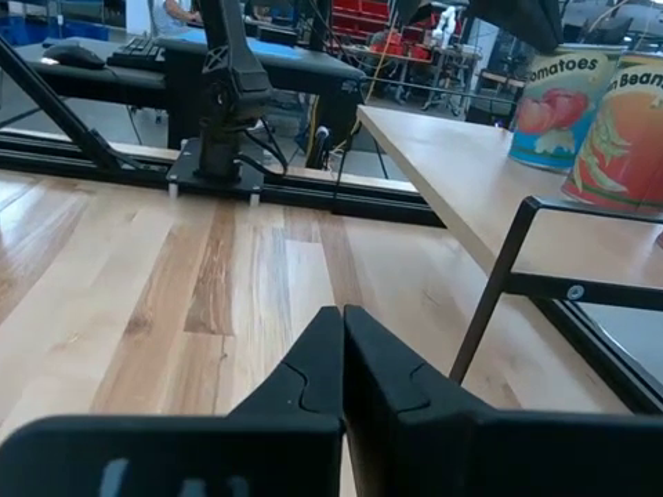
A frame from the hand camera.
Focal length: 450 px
<question>How far is the point at <155, 257> from me, looking through this camera, in cm?</question>
<answer>43</answer>
<question>Would you say the point at <276, 258> is behind the point at <315, 209>, depth-wise, from the camera's view? True or false?</question>
<answer>False</answer>
<question>So how far away from us is the point at <189, 80> in this picture, in cm?</question>
<answer>93</answer>
